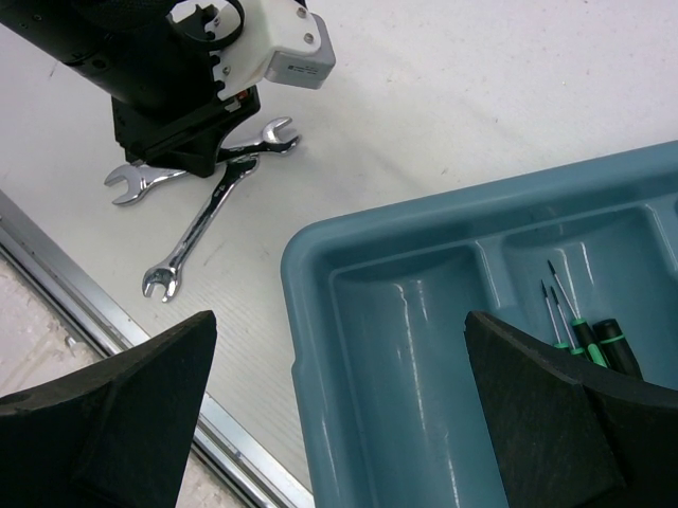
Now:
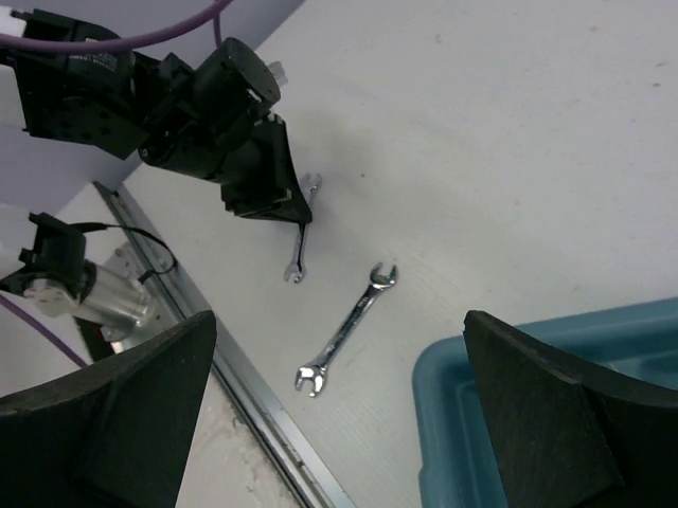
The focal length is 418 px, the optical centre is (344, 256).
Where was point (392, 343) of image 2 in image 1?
[256, 236]
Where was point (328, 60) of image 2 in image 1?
out of view
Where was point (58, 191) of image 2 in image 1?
out of view
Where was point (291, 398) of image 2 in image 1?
[140, 306]
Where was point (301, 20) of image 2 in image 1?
out of view
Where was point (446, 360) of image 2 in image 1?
[320, 245]
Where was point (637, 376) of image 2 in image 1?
[499, 250]
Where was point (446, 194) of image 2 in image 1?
hidden
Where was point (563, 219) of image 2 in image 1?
[434, 99]
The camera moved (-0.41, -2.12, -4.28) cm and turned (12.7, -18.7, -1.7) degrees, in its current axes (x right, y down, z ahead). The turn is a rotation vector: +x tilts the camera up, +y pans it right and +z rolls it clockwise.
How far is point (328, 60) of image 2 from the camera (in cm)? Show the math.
Same point in image 1: out of view, so can't triangulate
Depth ~ 61.7 cm
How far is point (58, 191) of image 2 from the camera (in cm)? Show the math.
Same point in image 1: out of view, so can't triangulate
Depth ~ 69.6 cm
